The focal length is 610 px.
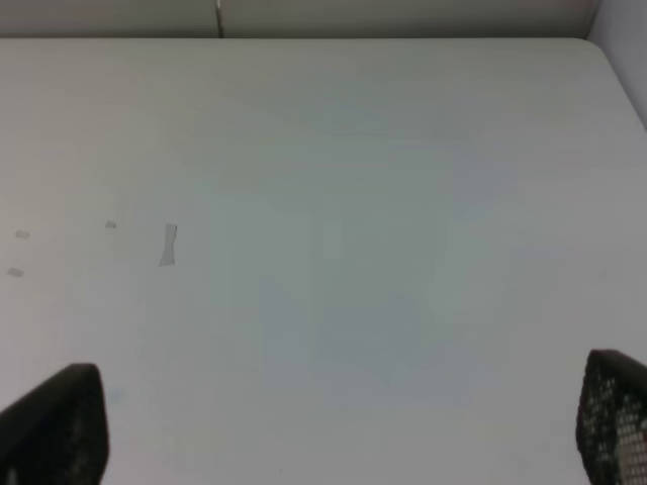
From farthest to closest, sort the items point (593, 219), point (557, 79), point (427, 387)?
point (557, 79) > point (593, 219) > point (427, 387)

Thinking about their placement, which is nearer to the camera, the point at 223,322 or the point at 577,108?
the point at 223,322

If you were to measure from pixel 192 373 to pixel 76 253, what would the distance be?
139 millimetres

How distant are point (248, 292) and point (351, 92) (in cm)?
25.2

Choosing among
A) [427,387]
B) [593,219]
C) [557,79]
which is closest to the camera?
[427,387]

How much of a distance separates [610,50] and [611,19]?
0.031m

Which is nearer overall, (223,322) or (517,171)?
(223,322)

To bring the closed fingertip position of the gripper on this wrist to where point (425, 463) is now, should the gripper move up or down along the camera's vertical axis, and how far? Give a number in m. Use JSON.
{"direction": "down", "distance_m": 0.104}

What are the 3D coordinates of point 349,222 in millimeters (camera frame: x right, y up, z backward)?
(19, 16, -495)

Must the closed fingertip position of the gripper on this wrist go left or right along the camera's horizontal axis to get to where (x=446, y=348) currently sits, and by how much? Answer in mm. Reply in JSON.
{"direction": "right", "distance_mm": 81}

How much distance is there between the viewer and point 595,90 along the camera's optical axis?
2.035ft

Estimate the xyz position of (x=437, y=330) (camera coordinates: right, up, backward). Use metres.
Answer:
(0.079, -0.062, -0.435)

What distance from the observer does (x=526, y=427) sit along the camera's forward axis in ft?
1.288

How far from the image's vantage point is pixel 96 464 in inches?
4.59

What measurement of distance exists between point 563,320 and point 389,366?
0.133 metres

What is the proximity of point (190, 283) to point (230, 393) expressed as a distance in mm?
94

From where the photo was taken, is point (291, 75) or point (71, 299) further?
point (291, 75)

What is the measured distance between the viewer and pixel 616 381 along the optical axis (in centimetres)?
11.5

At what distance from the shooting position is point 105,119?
56.1 centimetres

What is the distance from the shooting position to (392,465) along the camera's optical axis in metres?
0.374

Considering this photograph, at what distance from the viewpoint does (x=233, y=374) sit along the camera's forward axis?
1.335 ft

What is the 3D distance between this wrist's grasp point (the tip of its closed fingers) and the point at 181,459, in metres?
0.284

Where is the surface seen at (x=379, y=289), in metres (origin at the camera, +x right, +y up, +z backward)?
(0.040, -0.035, -0.455)

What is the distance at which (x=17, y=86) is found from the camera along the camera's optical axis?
0.584 metres

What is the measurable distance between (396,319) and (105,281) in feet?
0.696

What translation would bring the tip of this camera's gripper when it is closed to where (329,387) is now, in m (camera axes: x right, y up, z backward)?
(0.000, -0.065, -0.284)

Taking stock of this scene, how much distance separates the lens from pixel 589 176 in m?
0.541
